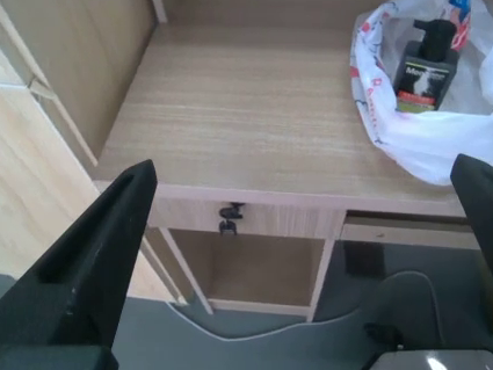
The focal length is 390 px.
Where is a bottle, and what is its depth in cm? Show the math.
Location: (427, 69)
Edges: (401, 58), (454, 76)
Span in pixels = √((454 - 401)² + (76 - 58)²) = 56 px
Actual span ≈ 6.3 cm
Depth = focal length · actual span / span in pixels = 390 · 6.3 / 56 = 43.9 cm
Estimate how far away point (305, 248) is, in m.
1.030
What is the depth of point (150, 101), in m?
0.536
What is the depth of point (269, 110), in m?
0.526
